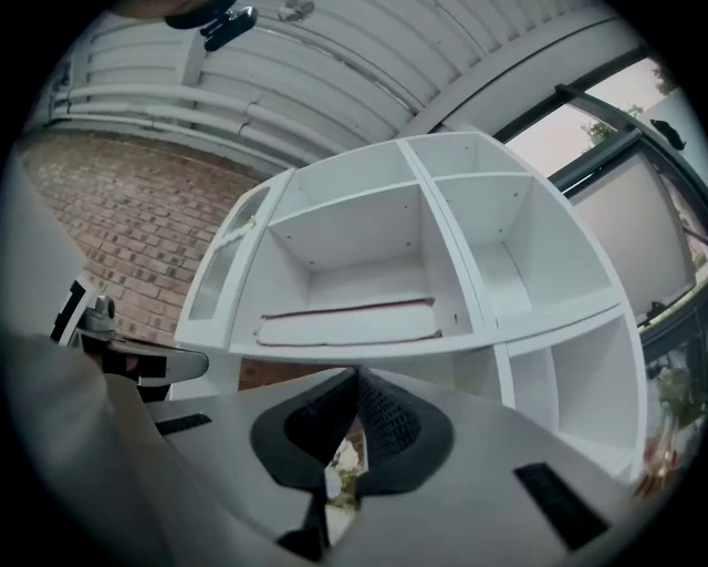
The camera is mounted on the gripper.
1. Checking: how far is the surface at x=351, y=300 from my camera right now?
Its depth is about 51.4cm.
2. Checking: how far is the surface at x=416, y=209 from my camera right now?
Its depth is about 36.8cm.
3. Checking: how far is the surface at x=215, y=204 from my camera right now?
Its depth is about 76.7cm.
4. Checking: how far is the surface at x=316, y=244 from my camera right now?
Its depth is about 47.9cm.
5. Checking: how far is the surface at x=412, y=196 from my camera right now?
Its depth is about 33.8cm.
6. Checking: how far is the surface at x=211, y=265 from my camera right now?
Its depth is about 43.7cm.
